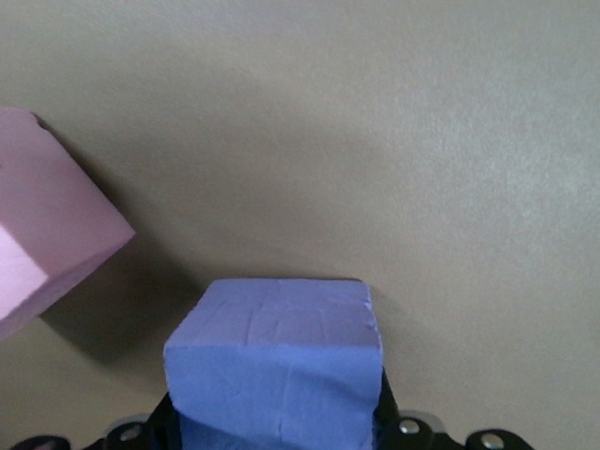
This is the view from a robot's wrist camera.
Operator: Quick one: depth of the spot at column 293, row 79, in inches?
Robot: approx. 6.3 in
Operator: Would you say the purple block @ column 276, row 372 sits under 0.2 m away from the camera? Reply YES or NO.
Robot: YES
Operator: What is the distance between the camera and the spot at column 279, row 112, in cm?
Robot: approx. 16.3 cm
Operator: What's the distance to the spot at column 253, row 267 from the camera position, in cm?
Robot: approx. 17.5 cm
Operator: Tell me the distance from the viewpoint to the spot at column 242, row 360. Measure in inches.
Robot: approx. 4.8 in
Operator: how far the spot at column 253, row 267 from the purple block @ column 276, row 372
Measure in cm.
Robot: approx. 5.9 cm
